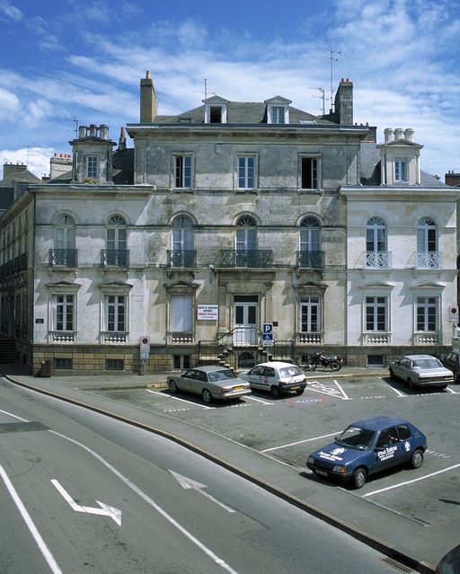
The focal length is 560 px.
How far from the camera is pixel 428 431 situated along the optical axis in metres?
18.0

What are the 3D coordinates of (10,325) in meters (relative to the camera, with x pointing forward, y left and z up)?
(39.06, 15.28, -2.69)

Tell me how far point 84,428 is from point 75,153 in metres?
17.7

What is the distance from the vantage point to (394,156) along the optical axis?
30.5 meters

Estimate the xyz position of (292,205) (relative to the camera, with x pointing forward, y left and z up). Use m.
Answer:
(30.11, -3.35, 4.38)

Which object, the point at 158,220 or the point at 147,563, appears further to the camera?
the point at 158,220

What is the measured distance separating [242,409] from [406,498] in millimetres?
9965

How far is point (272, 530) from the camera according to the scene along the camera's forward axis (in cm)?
1039

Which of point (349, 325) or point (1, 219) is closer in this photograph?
point (349, 325)

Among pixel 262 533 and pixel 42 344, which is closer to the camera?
pixel 262 533

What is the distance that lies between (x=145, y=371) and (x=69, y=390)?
16.0ft

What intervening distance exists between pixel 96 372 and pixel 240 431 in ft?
44.6

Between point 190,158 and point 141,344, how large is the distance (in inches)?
405

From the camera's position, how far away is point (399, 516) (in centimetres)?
1127

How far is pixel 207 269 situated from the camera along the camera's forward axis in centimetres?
2992

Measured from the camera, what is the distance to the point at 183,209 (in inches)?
1184

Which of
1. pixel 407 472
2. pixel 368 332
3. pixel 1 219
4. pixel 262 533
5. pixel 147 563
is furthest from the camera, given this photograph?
pixel 1 219

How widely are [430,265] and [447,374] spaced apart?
816 cm

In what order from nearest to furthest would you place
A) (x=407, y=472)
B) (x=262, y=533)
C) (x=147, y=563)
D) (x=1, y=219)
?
1. (x=147, y=563)
2. (x=262, y=533)
3. (x=407, y=472)
4. (x=1, y=219)

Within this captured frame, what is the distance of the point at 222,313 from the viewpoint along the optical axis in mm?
29828

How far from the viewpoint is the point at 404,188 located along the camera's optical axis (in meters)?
29.7

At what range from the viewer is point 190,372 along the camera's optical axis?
24.0m

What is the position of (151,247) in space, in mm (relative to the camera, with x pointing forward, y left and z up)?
(30062, 4208, 2116)
